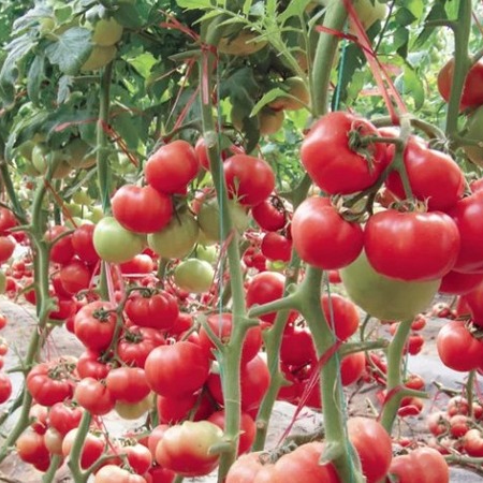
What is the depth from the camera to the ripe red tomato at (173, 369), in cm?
95.5
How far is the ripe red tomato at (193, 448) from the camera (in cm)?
92.0
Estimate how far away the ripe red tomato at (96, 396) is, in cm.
122.7
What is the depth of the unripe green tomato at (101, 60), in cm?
112.9
